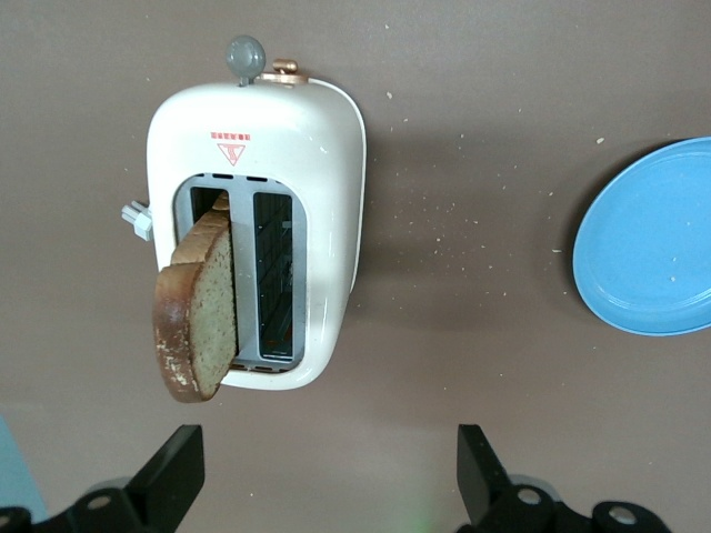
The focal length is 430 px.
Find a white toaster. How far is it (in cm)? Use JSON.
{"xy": [274, 139], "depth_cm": 25.3}
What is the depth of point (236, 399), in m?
0.553
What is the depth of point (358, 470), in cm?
58.8
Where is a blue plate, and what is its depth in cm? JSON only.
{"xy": [642, 241], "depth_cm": 41.7}
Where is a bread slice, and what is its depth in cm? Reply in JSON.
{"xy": [193, 300], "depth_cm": 23.3}
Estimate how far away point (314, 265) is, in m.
0.285
